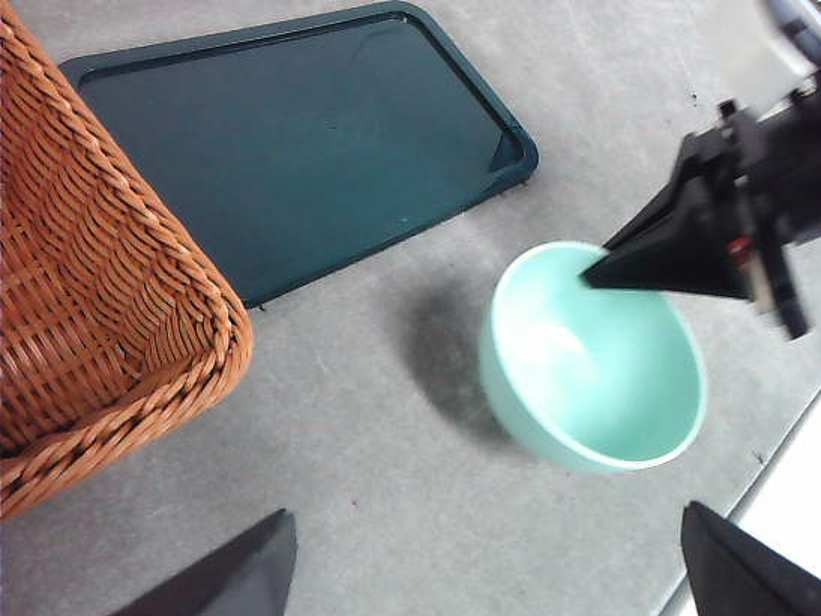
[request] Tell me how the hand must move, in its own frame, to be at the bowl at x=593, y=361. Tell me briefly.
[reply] It's 5.8 centimeters right, 6.7 centimeters down and 26.4 centimeters forward.
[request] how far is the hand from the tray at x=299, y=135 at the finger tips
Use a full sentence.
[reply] The gap from the gripper tips to the tray at x=299, y=135 is around 34.5 centimeters.
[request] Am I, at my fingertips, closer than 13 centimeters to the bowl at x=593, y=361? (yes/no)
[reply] No
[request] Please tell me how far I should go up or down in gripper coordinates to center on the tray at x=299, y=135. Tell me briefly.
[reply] Move the gripper 5.4 centimeters up.
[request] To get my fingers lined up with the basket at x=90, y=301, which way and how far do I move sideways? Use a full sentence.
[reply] Measured sideways from the fingers, the position of the basket at x=90, y=301 is 17.7 centimeters left.
